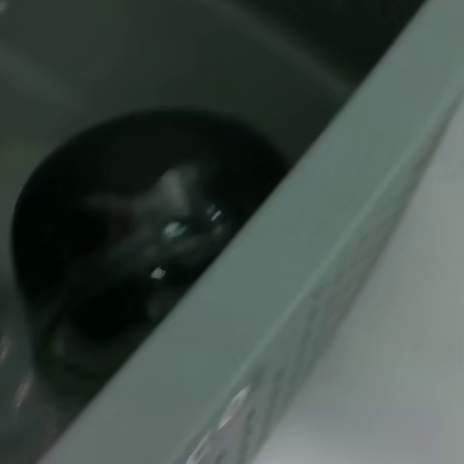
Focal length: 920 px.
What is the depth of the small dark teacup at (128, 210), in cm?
21.7
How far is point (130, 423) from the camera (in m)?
0.092
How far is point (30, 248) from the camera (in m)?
0.215
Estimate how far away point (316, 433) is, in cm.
25.4
